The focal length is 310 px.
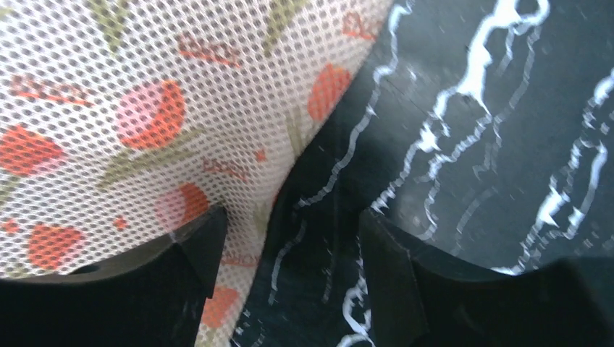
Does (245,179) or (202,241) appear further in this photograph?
(245,179)

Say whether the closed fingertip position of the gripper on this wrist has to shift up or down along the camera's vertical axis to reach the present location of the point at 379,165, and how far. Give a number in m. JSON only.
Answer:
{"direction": "up", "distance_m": 0.023}

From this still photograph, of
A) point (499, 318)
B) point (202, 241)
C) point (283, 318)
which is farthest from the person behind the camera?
point (283, 318)

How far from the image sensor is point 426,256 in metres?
0.08

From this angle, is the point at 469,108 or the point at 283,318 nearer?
the point at 469,108

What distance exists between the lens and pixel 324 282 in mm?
165

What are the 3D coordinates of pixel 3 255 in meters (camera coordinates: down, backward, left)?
(0.037, -0.146, 0.143)

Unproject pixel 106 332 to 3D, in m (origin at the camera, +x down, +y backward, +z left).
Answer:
(0.031, -0.062, 0.040)

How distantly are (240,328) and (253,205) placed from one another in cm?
8.0

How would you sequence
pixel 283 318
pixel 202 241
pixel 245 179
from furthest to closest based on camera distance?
pixel 283 318 → pixel 245 179 → pixel 202 241

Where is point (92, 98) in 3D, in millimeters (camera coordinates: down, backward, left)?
(-33, -131, 91)

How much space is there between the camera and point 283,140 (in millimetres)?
141

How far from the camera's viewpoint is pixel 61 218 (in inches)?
5.76

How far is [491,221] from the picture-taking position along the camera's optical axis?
147 mm

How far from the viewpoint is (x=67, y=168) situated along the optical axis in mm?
139

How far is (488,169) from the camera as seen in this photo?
141 millimetres

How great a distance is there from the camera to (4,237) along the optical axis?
14.4 cm

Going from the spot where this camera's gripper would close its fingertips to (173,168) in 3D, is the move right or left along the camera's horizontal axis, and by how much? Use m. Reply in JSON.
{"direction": "left", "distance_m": 0.054}

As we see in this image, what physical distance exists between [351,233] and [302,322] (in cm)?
6.1

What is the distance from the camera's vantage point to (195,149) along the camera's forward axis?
5.56 inches

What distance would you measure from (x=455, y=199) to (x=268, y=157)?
0.292ft

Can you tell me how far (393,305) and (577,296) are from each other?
2.67 inches

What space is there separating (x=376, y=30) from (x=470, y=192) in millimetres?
84

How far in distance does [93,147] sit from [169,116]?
0.04 meters

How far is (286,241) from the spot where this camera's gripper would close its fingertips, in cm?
2.0

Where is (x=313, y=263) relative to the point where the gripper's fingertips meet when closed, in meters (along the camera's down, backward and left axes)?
(0.027, -0.014, -0.011)

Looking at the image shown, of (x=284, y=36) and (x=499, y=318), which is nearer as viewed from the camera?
(x=499, y=318)
